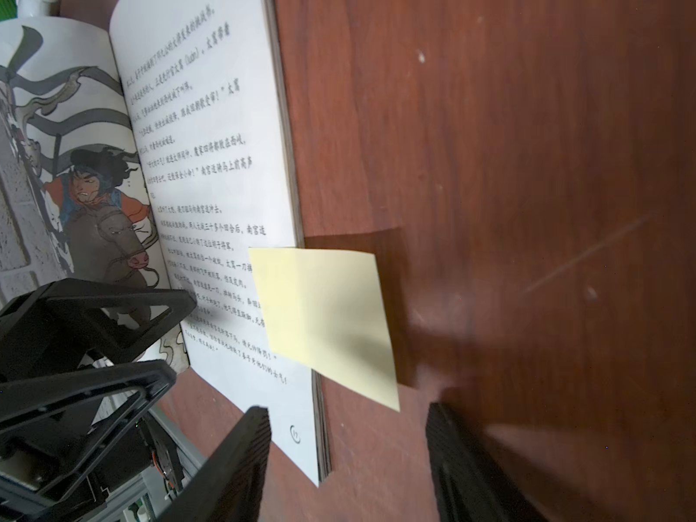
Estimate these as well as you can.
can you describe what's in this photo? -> an open book with chinese text and an illustration of a person riding an animal lies on a reddish-brown wooden surface. a pale yellow sticky note pokes out over the edge of the page. black gripper parts show along the left and bottom of the view.
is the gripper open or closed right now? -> it's open, with a gap between its two black fingers.
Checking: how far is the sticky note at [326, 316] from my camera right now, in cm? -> About 11.7 cm.
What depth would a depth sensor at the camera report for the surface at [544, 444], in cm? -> About 7.6 cm.
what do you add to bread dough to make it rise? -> yeast
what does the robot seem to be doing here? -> handling a sticky note on a book
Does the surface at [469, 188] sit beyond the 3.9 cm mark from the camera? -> Yes.
